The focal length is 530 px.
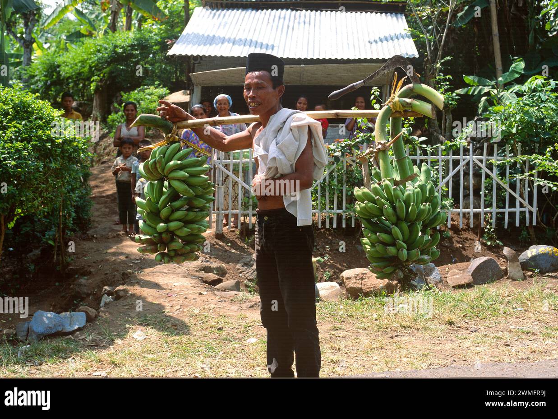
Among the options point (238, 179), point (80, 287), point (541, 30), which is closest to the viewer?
point (80, 287)

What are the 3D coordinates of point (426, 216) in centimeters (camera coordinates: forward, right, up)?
(289, 80, -4)

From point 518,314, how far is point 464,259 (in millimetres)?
2326

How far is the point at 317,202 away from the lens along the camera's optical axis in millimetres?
7954

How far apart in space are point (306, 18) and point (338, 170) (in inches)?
191

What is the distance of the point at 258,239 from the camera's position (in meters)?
3.27

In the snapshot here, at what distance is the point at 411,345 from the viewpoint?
4755 mm

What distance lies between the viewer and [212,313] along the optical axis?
5526 mm

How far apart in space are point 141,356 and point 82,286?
236cm

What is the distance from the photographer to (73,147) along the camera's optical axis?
6.24 metres

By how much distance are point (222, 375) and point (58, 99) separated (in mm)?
13122

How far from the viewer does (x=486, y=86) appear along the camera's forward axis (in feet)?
30.2

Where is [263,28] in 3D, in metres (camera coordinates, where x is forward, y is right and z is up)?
(10.56, -0.31, 3.59)

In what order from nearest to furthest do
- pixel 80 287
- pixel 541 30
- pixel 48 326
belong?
pixel 48 326 < pixel 80 287 < pixel 541 30

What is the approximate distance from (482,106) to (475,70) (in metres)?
2.53

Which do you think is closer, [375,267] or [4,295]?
[375,267]

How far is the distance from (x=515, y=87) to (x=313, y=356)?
685 cm

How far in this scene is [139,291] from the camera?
6008 millimetres

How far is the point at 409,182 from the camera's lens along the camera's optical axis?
294 cm

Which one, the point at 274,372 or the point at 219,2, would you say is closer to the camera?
the point at 274,372

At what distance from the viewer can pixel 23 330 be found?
16.8 feet

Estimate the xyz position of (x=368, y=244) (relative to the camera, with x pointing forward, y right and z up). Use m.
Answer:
(2.93, 0.49, -0.19)

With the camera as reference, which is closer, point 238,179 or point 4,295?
point 4,295
